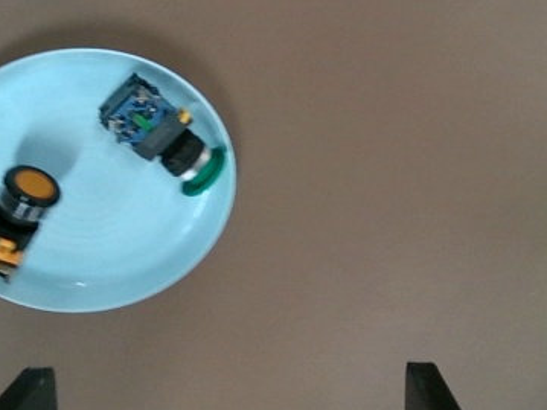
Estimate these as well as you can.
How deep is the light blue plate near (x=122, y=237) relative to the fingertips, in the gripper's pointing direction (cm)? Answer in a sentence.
Along where the gripper points, the separation between its tips and the light blue plate near (x=122, y=237) is 24.5 cm.
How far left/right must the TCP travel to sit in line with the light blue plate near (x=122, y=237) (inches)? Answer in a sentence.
Lining my fingers up with the light blue plate near (x=122, y=237) takes a sideways move of 3.7 in left.
